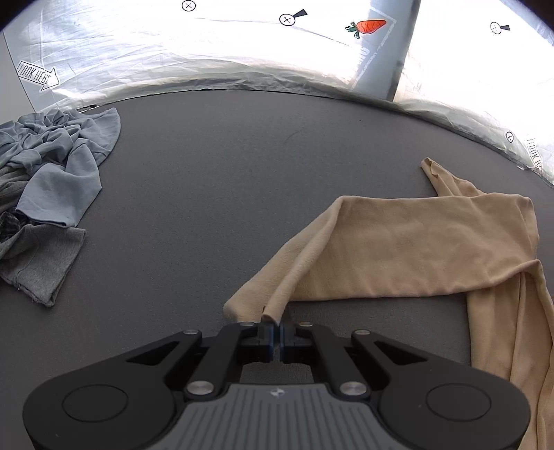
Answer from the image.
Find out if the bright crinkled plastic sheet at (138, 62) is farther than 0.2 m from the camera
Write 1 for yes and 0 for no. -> 1
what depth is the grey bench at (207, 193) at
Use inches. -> 10.6 in.
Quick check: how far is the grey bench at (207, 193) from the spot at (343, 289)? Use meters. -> 0.171 m.
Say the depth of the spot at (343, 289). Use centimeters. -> 20.9 cm.
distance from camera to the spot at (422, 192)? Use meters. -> 0.294 m.
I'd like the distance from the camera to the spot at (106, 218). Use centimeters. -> 24.5 cm.
